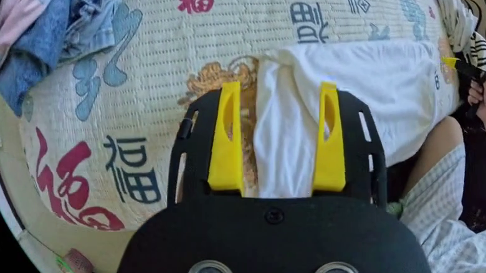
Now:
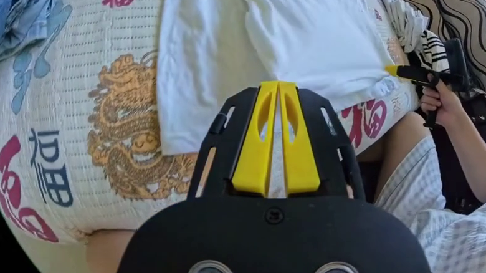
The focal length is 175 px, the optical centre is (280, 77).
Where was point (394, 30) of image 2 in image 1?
[445, 28]
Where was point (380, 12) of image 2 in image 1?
[433, 9]
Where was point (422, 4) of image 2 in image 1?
[472, 0]
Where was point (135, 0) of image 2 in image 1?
[214, 5]
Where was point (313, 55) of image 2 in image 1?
[377, 60]
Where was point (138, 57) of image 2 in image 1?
[224, 64]
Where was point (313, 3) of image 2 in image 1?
[377, 5]
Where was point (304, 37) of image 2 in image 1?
[370, 41]
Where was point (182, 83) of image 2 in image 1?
[270, 89]
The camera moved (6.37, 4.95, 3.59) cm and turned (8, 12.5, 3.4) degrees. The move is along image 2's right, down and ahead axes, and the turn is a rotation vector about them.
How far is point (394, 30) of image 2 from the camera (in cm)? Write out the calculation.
In image 1: (445, 28)
Lens distortion: too large to triangulate
Estimated depth ≈ 75.6 cm
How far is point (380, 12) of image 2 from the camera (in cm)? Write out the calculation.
In image 1: (433, 9)
Lens distortion: too large to triangulate
Estimated depth ≈ 69.3 cm
